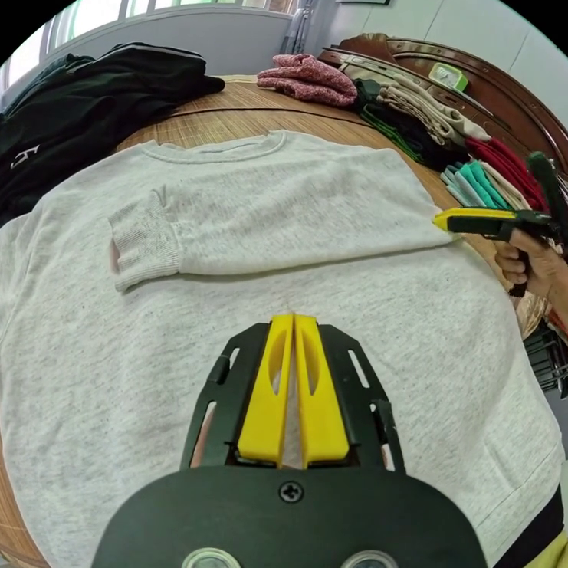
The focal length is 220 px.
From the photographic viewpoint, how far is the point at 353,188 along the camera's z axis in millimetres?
352

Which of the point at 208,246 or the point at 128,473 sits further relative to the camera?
the point at 208,246

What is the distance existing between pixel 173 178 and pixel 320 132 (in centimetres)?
46.0

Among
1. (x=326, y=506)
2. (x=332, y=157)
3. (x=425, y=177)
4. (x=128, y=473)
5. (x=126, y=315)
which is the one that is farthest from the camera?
(x=425, y=177)

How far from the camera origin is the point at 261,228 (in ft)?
0.835

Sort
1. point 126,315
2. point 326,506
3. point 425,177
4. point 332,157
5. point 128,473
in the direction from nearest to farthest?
point 326,506 < point 128,473 < point 126,315 < point 332,157 < point 425,177

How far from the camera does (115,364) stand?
14.8 centimetres

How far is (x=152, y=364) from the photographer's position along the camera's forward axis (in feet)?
0.501

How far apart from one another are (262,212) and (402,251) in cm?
20.6

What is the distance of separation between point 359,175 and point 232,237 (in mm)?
298

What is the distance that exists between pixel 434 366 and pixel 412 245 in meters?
0.184

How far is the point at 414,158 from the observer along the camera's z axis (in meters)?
0.667

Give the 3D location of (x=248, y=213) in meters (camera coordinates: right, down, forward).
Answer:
(-0.043, -0.088, 0.263)

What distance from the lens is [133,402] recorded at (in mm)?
132

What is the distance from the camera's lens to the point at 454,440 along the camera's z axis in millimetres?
147

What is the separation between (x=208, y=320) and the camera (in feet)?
0.606

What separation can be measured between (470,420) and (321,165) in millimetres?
476

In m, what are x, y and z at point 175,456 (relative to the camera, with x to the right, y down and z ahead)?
(-0.085, 0.126, 0.116)

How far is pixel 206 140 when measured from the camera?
421 mm

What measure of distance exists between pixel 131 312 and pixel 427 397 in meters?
0.312

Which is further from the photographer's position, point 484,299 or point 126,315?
point 484,299

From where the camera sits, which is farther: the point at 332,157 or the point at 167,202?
the point at 332,157

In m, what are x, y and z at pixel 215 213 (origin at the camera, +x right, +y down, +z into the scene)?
(-0.083, -0.089, 0.256)
